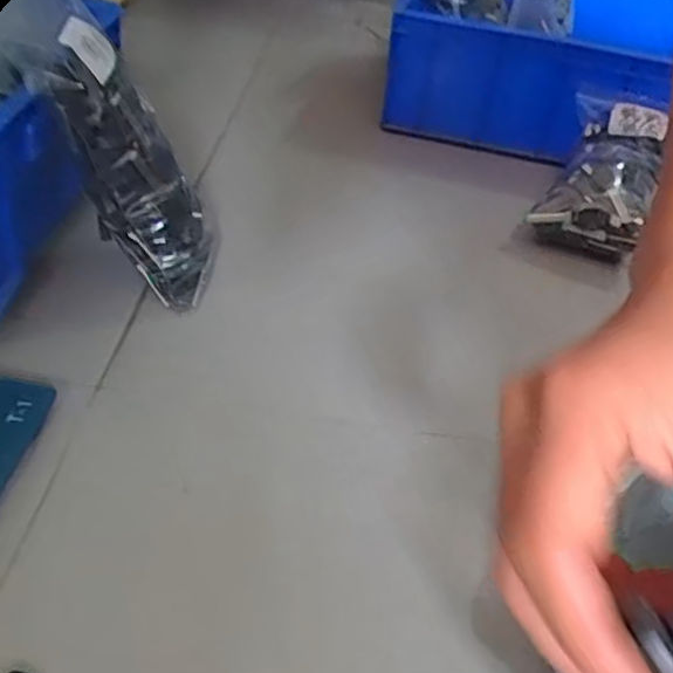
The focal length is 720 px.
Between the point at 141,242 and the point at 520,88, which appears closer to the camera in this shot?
the point at 141,242

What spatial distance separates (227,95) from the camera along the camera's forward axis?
3.739 ft

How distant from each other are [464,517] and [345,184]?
0.46 meters

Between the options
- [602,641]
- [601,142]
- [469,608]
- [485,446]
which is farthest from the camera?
[601,142]

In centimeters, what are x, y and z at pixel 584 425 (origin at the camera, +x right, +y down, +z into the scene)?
(5.7, 2.0, 16.5)

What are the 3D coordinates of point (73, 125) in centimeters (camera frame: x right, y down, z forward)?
(-17.9, -14.3, 48.7)

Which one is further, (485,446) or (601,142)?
(601,142)

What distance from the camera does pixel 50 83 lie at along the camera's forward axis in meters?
0.47

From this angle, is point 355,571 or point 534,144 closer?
point 355,571

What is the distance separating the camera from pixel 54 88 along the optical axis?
468 millimetres

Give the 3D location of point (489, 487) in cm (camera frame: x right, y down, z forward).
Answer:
(10.2, 10.0, 47.7)

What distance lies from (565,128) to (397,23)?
0.23 metres

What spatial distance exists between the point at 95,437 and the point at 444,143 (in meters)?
0.56

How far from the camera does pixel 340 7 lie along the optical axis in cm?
127.2

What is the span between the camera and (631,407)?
16.6cm

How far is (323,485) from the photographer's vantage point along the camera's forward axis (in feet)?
1.58

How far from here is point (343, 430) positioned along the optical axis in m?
0.52

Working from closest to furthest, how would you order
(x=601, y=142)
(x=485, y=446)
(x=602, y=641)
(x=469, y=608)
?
(x=602, y=641)
(x=469, y=608)
(x=485, y=446)
(x=601, y=142)

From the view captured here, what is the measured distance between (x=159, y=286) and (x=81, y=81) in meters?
0.17

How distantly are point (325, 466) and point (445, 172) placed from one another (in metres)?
0.46

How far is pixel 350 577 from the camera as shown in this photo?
437 millimetres

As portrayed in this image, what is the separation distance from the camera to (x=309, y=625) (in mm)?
419

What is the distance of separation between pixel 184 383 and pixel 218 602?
17.1 cm
